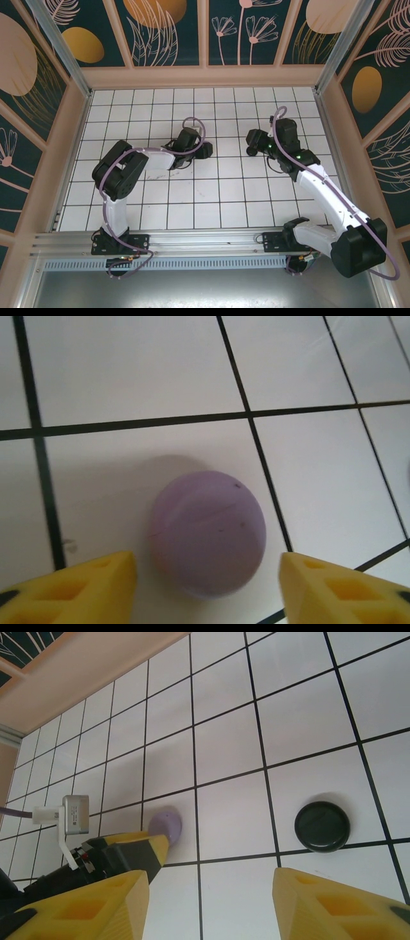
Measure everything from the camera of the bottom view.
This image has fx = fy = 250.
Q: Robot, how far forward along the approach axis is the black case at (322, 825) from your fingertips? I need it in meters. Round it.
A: 0.13m
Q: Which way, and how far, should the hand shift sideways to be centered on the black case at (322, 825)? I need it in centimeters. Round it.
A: right by 11cm
